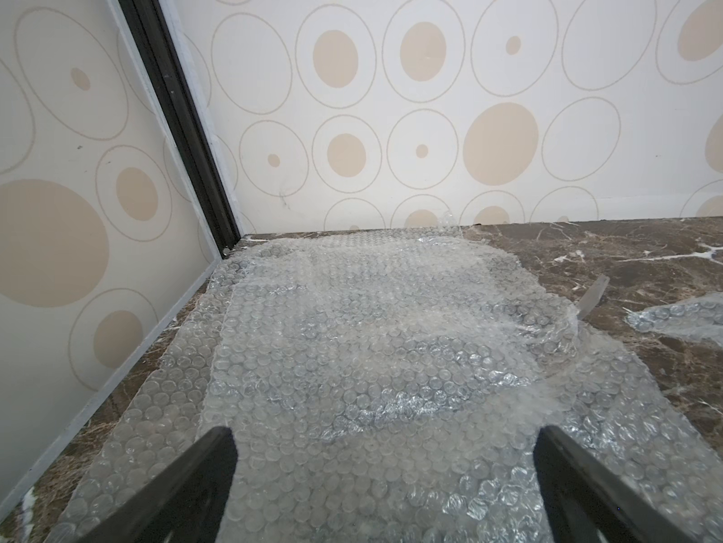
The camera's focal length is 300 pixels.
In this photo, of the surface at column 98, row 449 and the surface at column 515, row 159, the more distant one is the surface at column 515, row 159.
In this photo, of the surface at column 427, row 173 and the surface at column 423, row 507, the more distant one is the surface at column 427, row 173.
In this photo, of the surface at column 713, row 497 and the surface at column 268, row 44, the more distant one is the surface at column 268, row 44.
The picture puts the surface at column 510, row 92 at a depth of 39.0 cm.
